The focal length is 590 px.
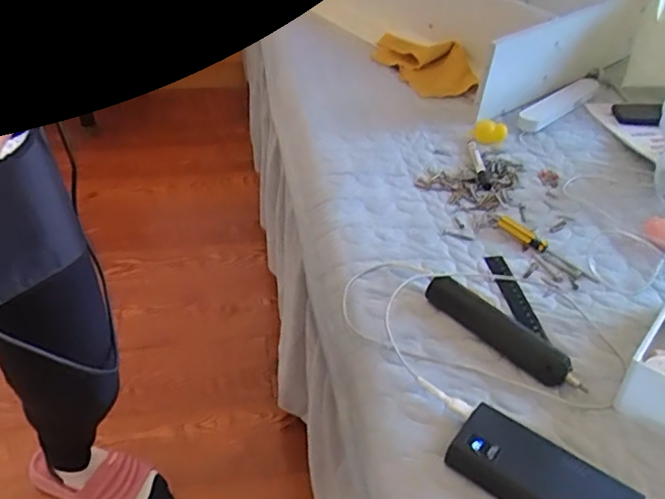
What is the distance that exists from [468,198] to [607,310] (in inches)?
9.81

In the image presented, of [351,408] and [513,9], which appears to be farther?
[513,9]

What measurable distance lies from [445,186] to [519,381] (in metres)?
0.354

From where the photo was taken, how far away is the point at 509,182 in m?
0.861

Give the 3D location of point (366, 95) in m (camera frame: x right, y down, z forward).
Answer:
(0.061, -0.277, 1.057)

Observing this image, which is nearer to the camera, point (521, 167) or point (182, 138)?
point (521, 167)

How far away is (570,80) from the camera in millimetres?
1111

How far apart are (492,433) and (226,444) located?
63.9 centimetres

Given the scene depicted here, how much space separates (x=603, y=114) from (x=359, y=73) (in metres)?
0.461

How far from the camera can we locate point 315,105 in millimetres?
1014

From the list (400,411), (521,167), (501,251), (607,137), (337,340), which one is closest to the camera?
(400,411)

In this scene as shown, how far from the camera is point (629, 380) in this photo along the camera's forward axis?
54.3 centimetres

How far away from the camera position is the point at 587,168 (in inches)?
35.61

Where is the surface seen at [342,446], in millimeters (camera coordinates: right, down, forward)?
(9, 192, 573)

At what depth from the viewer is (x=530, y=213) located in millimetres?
793

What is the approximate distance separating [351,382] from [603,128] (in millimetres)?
725

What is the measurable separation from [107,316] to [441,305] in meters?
0.351

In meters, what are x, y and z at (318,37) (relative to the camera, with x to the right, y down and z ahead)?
(-0.029, -0.431, 1.199)

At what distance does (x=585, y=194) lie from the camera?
0.862 meters

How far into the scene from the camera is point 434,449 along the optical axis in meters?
0.500

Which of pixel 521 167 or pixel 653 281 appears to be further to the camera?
pixel 521 167

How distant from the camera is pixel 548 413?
537 mm

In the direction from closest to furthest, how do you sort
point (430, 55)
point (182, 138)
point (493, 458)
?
point (493, 458), point (430, 55), point (182, 138)
